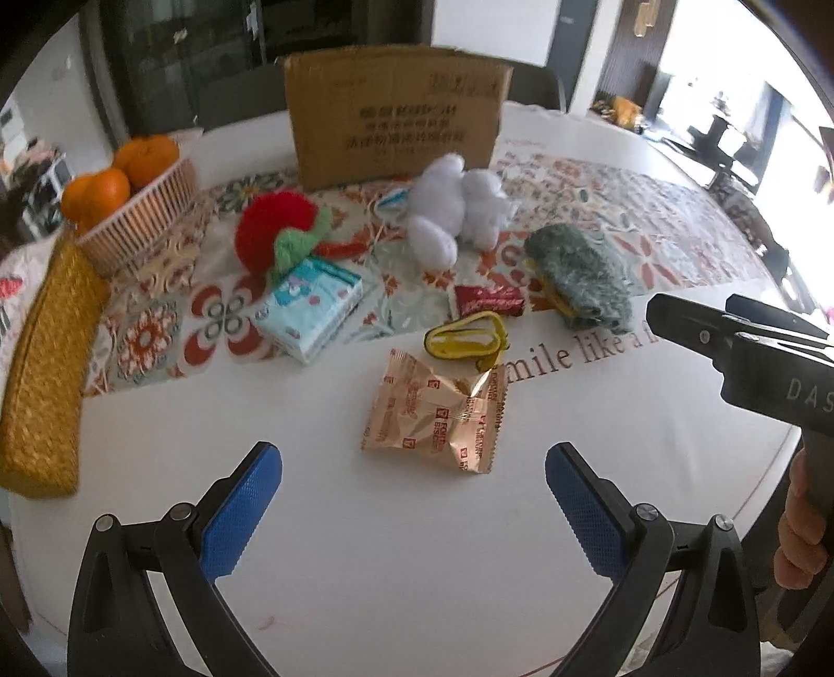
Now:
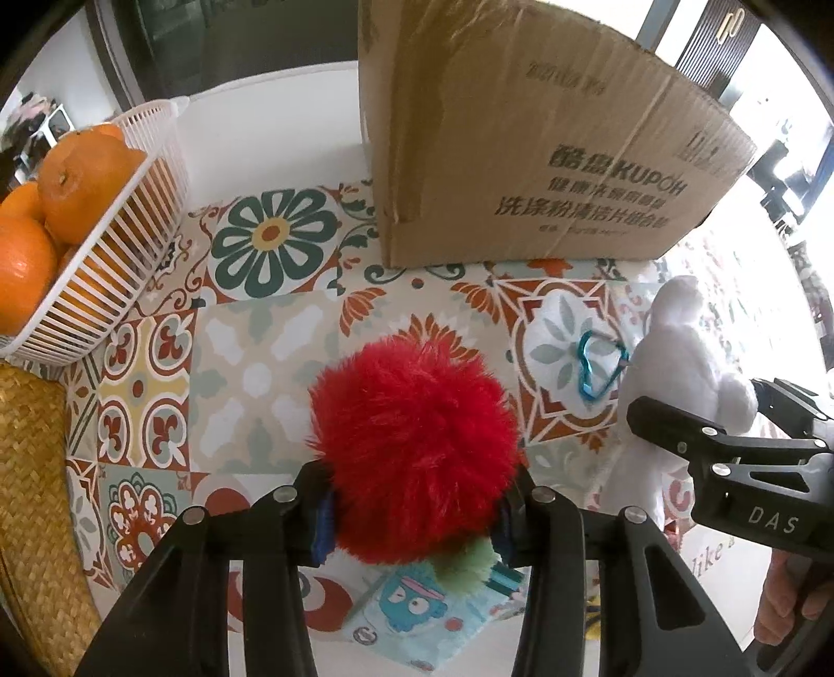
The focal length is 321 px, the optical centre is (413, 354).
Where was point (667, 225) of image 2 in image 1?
[465, 136]
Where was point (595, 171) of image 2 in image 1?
[386, 115]
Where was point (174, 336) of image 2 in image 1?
[193, 235]
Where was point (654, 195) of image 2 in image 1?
[436, 118]
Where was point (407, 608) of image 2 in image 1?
[288, 292]
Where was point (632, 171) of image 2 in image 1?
[408, 109]
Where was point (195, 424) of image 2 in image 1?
[200, 264]
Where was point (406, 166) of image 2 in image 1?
[300, 132]
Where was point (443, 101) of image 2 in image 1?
[306, 104]
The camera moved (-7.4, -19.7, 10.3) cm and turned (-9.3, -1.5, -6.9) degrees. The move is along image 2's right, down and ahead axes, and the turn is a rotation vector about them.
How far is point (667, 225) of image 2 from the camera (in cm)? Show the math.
In image 1: (465, 136)
Lens distortion: too large to triangulate
Depth ≈ 15.4 cm
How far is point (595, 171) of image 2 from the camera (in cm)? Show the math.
In image 1: (386, 115)
Lens distortion: too large to triangulate
Depth ≈ 11.3 cm
